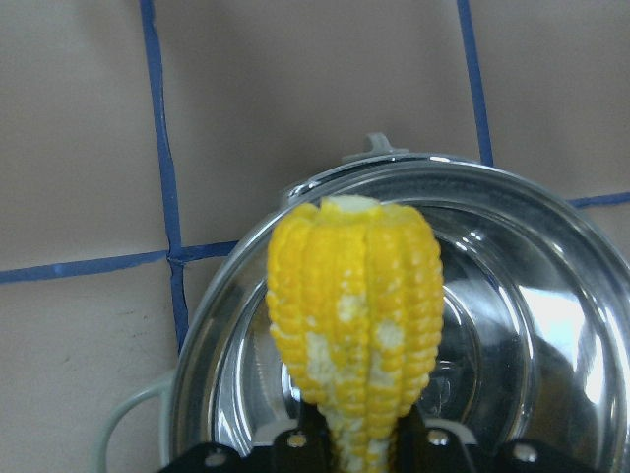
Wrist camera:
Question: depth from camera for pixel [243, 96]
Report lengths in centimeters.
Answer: Around 31.0 centimeters.

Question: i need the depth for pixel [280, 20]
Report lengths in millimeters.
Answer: Roughly 313 millimeters.

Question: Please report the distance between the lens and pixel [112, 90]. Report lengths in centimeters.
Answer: About 30.0 centimeters.

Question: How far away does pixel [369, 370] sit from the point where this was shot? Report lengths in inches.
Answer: 4.8 inches.

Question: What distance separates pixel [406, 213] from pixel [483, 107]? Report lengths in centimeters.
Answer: I get 23.8 centimeters.

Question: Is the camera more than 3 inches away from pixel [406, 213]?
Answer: yes

